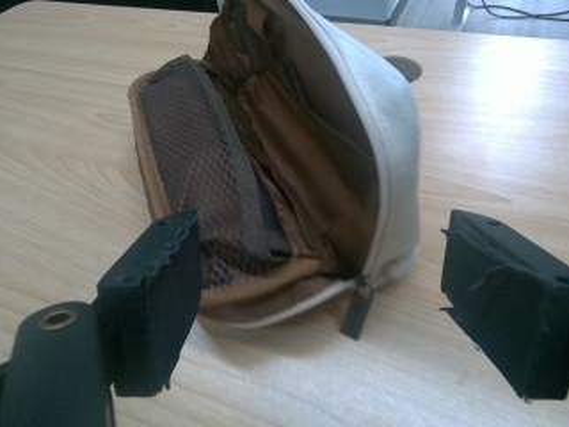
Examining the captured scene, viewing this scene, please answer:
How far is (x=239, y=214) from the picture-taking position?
0.18 metres

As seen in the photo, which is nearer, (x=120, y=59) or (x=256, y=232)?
(x=256, y=232)

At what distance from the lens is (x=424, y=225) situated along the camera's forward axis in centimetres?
22.4

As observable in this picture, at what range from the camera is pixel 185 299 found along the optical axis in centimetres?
8.5

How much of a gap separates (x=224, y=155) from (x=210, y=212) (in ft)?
0.11

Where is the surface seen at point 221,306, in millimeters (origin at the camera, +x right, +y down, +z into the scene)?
(-27, 41, 169)

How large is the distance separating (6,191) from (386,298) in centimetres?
27.8

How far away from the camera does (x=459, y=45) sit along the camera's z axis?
0.35 m

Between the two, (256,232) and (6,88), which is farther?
(6,88)

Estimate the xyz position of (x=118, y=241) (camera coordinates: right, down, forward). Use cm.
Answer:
(-10.3, 1.7, 24.1)

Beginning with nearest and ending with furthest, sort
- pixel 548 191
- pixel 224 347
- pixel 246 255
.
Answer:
pixel 246 255, pixel 224 347, pixel 548 191

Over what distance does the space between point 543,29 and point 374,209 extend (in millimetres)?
1909

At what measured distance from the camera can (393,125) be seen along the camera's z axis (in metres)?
0.13

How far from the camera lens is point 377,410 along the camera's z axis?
16.3 centimetres

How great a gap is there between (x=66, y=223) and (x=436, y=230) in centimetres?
23.4

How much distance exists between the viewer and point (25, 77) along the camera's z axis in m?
0.40

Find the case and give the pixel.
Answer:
(287, 168)

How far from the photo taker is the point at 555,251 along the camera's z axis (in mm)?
203
